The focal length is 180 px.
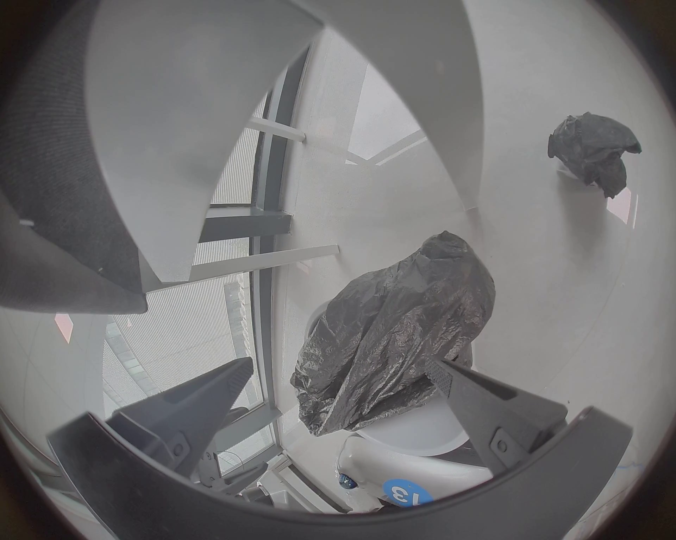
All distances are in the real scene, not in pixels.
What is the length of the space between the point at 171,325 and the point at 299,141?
82.7cm

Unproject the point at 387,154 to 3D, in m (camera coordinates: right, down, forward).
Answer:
(0.106, -0.242, 0.331)

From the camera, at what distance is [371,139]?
1.125 ft

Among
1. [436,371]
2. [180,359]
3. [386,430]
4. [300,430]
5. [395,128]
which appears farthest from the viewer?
[300,430]

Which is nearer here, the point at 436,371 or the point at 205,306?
the point at 436,371

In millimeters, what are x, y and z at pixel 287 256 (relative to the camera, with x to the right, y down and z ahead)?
(-97, -30, 355)

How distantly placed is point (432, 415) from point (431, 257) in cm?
22.5

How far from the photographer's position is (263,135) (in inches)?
19.66

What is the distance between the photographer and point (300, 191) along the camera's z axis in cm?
51.7

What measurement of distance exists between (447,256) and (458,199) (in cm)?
24.2

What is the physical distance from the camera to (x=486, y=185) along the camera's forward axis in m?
0.237

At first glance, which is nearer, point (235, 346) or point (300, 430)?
point (235, 346)

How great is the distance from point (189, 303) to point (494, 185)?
975mm

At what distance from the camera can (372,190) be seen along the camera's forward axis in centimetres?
37.4

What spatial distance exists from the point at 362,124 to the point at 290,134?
0.655 ft

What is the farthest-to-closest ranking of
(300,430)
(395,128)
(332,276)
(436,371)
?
(300,430)
(332,276)
(395,128)
(436,371)

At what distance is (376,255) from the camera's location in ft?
1.331

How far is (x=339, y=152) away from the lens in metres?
0.401

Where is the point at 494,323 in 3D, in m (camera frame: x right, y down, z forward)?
(0.297, 0.098, 0.270)

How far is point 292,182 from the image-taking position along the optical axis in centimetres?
53.4

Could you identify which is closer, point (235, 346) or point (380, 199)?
point (380, 199)

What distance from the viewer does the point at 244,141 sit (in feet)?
1.593

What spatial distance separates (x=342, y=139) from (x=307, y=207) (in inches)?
8.40
